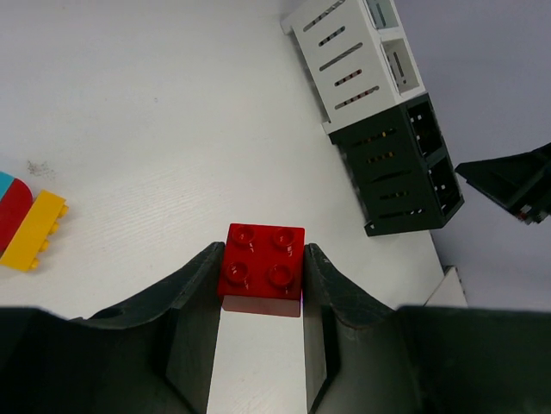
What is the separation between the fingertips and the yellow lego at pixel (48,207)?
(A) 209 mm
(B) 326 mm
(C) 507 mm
A
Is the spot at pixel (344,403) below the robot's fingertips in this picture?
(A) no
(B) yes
B
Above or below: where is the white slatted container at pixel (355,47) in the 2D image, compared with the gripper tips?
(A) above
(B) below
A
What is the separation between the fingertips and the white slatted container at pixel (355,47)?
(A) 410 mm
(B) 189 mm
A
